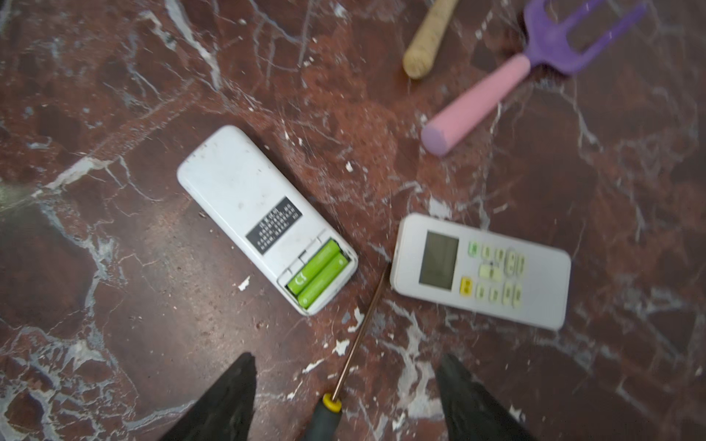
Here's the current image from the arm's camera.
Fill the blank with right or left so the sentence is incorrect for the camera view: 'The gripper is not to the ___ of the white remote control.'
right
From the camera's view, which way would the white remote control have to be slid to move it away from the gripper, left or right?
left
